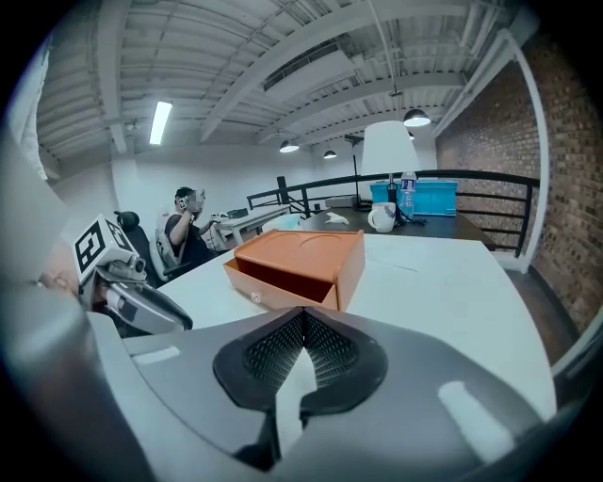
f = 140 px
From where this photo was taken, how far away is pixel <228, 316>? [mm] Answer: Estimated at 221 millimetres.
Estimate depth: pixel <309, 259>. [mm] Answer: Somewhere near 227 millimetres.
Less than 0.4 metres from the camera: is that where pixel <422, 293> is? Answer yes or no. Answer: yes
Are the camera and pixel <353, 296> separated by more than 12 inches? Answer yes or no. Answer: no
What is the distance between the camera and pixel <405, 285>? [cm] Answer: Approximately 20.9 centimetres.
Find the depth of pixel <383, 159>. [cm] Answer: It's about 41.0 centimetres away.
